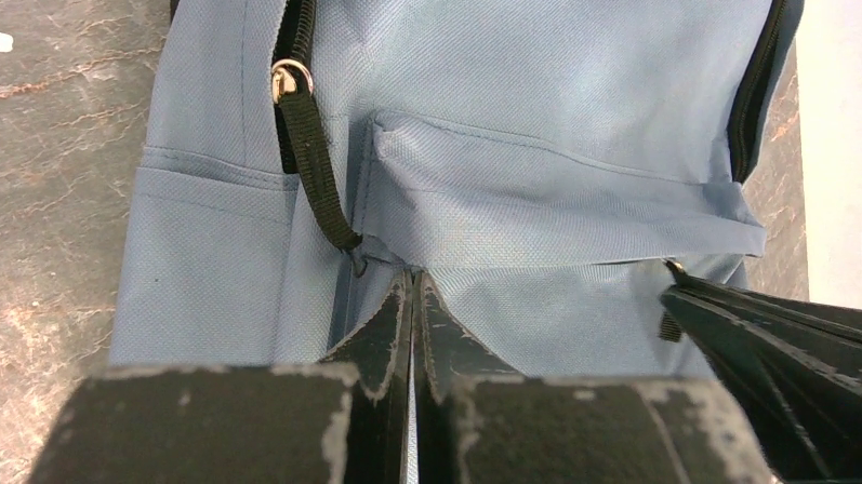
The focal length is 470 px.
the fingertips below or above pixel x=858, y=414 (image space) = above
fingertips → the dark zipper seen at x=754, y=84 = 257 mm
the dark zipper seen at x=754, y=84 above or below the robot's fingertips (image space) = above
